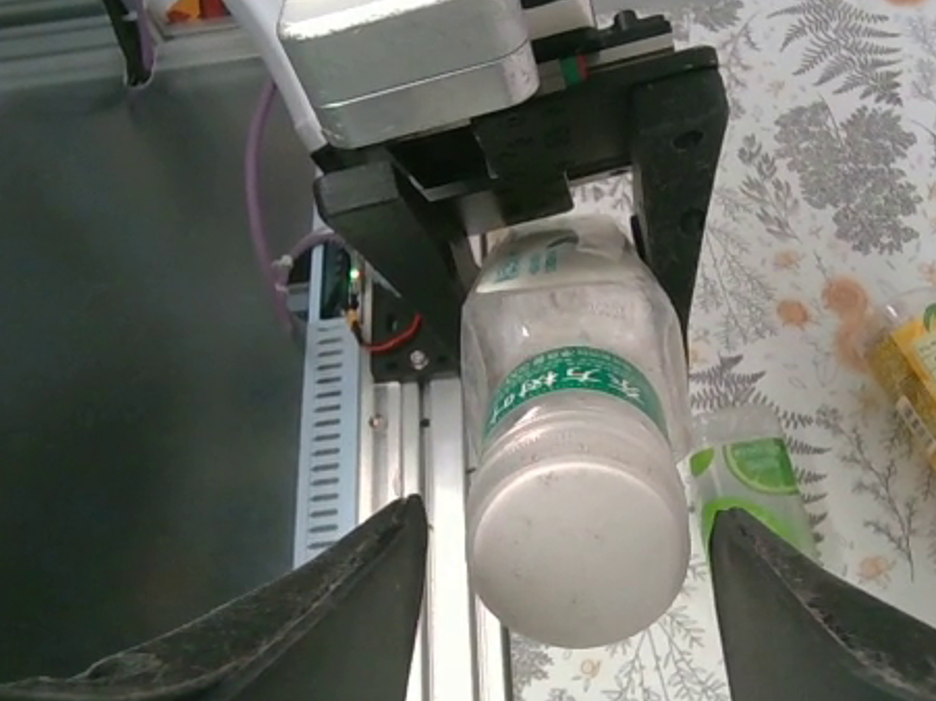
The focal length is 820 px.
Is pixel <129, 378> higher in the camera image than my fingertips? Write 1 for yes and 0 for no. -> 1
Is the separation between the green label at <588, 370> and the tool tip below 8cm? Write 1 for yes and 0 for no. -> 1
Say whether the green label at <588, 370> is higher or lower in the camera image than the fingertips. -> higher
